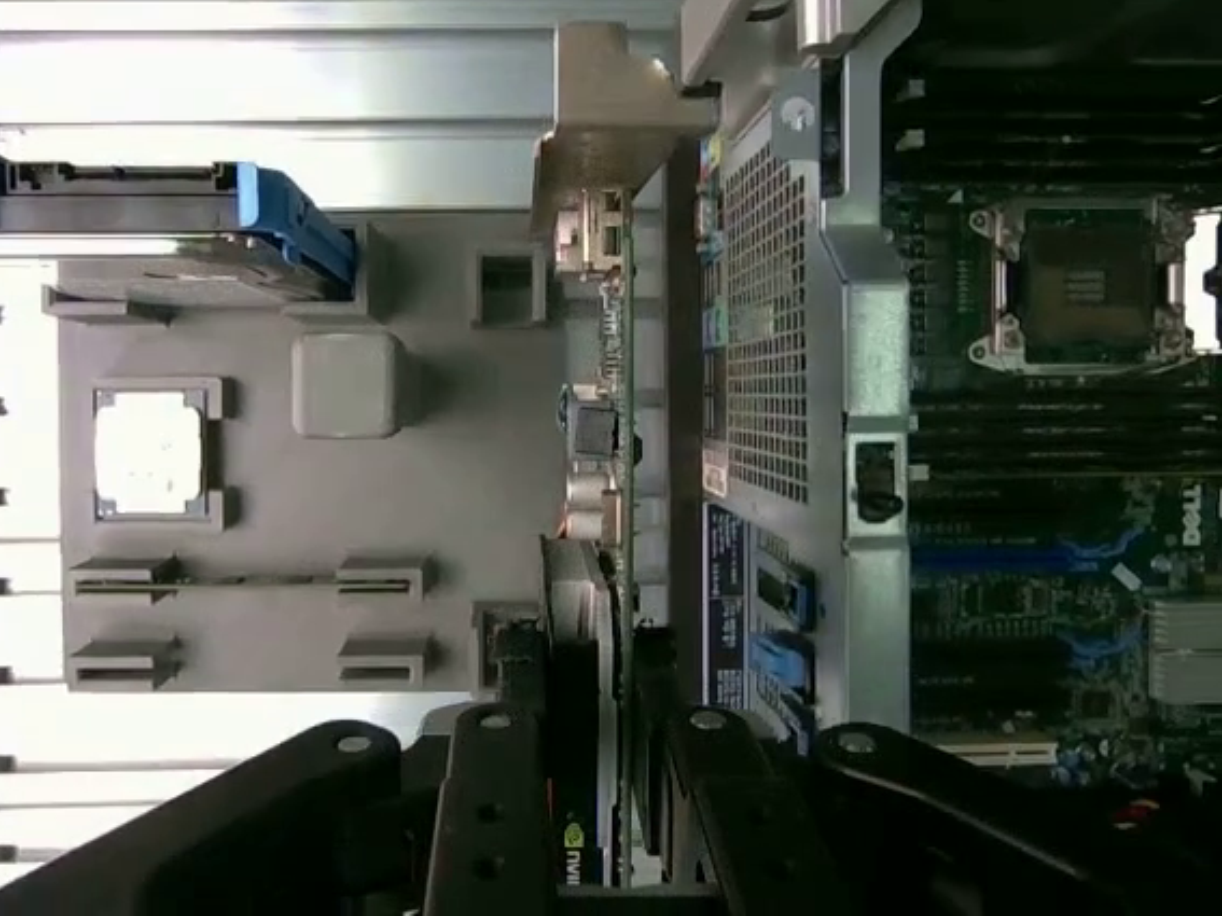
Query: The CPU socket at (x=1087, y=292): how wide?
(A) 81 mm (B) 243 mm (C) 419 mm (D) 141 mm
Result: A
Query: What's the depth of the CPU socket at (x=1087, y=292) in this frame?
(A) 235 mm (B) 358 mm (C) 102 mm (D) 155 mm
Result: B
